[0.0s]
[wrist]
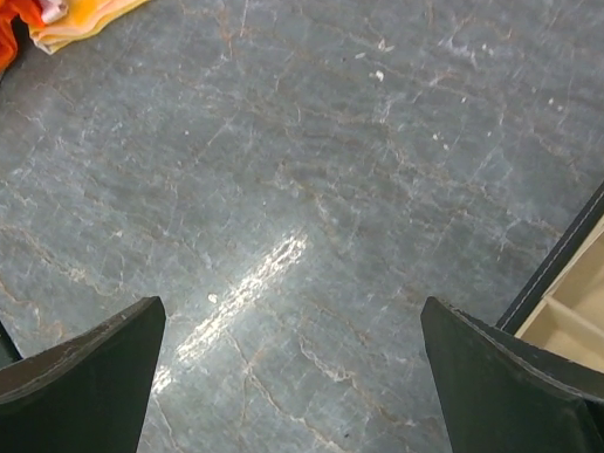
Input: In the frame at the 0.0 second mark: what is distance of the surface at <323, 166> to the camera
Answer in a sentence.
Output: Judging by eye, the surface at <323, 166> is 33.4 cm from the camera.
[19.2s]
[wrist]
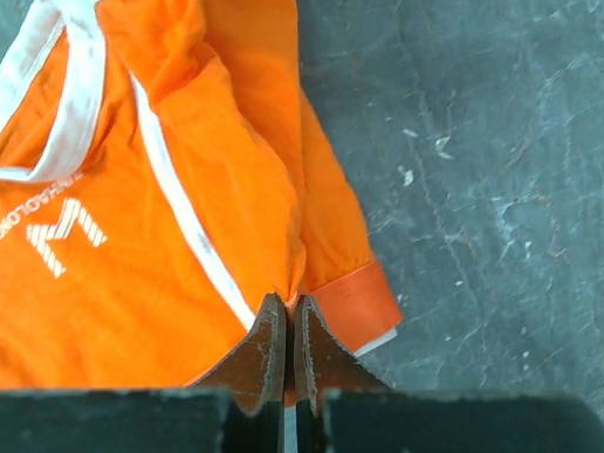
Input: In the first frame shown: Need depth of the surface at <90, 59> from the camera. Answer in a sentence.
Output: Judging by eye, the surface at <90, 59> is 41.4 cm from the camera.
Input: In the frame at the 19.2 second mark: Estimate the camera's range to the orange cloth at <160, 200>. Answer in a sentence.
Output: The distance from the camera to the orange cloth at <160, 200> is 23.5 cm.
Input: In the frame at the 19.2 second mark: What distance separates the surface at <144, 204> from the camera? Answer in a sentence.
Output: The depth of the surface at <144, 204> is 23.6 cm.
